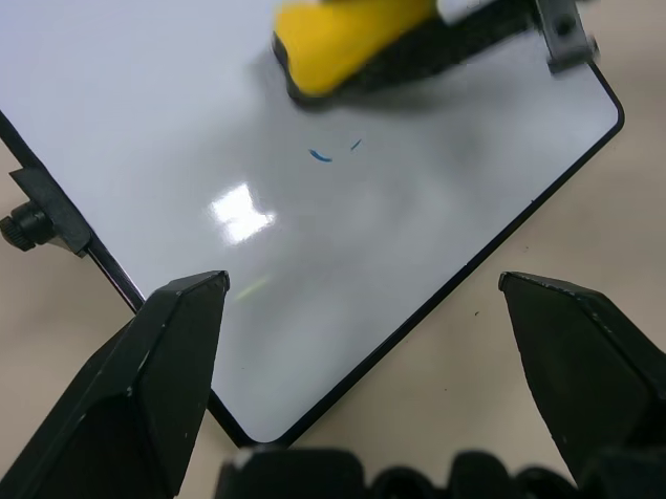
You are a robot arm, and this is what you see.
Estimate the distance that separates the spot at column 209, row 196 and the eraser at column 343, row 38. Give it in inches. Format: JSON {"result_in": 3.0}
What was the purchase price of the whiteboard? The purchase price of the whiteboard cannot be determined from the photo.
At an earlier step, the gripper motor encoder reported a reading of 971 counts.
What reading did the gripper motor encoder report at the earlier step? The gripper motor encoder reported a reading of 971 counts.
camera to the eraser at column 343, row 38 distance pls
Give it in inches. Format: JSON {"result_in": 5.9}
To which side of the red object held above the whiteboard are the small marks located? The object held above the whiteboard is yellow and black rather than red, and the small marks lie below it in the image.
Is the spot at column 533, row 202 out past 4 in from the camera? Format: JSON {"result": true}
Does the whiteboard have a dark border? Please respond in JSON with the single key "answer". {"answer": "yes"}
